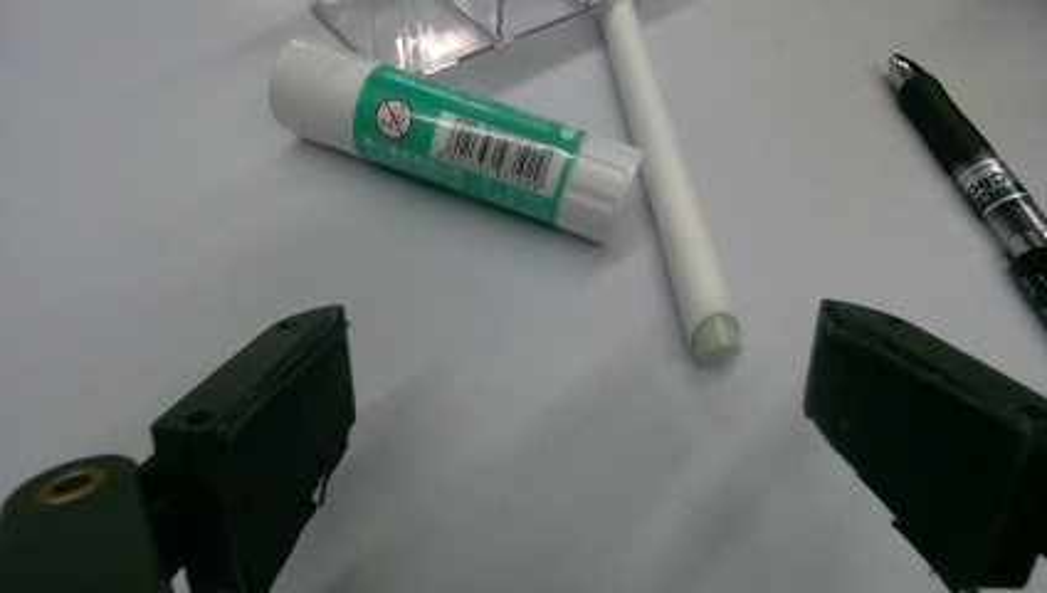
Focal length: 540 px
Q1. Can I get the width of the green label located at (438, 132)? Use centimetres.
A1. 2.3 centimetres

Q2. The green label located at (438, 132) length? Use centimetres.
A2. 5.6 centimetres

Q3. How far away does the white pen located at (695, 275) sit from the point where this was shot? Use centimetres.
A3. 12.9 centimetres

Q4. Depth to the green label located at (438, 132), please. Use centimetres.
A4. 13.1 centimetres

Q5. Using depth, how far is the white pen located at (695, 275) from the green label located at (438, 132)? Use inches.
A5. 2.8 inches

